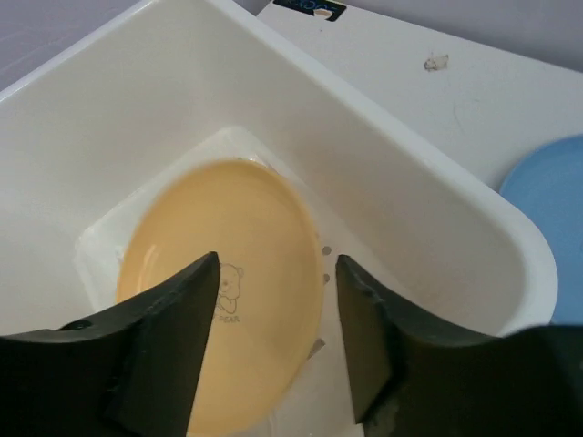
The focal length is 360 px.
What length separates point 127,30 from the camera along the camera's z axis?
26.6cm

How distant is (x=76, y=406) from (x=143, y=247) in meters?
0.237

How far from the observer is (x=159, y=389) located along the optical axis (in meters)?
0.085

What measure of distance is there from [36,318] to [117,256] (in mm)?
101

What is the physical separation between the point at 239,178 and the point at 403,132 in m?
0.125

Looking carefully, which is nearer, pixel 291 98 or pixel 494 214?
pixel 494 214

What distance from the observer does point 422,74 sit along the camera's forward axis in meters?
0.412

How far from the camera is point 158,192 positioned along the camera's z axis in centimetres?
37.5

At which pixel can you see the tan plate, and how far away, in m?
(232, 218), 0.271 m

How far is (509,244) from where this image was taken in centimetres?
15.2

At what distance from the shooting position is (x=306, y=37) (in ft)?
1.555

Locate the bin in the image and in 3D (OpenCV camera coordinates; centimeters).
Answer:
(428, 209), at (7.2, -0.7, 18.7)

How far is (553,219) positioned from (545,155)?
0.198ft

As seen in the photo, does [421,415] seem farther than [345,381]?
No

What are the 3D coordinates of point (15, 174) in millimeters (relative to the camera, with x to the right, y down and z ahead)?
(-219, -39, 279)

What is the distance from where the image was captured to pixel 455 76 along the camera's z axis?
401 millimetres

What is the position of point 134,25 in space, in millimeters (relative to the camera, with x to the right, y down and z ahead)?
(-119, -150, 266)

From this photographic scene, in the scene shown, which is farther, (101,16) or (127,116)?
(101,16)

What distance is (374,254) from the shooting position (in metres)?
0.300
